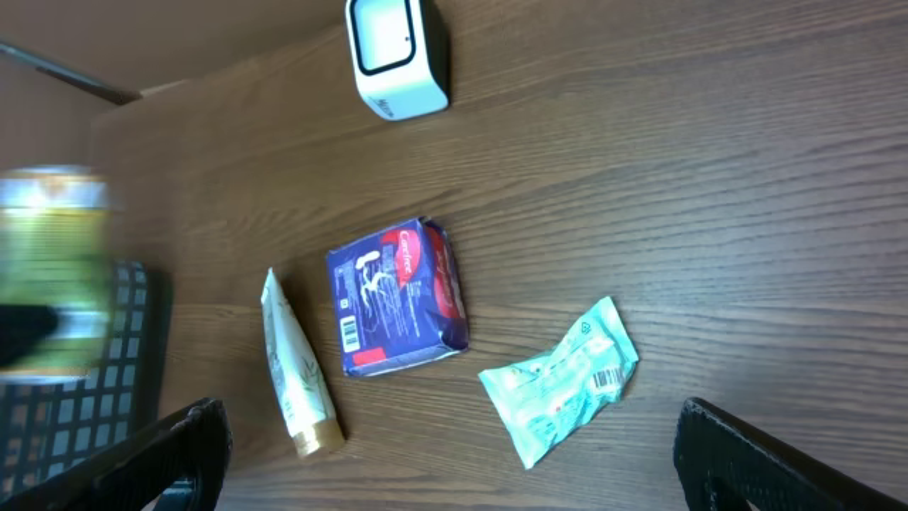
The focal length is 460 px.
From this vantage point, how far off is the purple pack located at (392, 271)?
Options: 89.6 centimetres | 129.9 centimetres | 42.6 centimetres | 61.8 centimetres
42.6 centimetres
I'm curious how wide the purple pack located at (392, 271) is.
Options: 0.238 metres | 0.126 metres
0.126 metres
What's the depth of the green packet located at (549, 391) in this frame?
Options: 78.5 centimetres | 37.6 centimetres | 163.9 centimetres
37.6 centimetres
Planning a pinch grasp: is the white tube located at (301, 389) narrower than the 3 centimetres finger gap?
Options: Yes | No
No
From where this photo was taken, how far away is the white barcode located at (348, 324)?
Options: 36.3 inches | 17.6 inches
17.6 inches
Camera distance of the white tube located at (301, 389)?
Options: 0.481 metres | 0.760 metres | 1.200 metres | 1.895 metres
0.481 metres
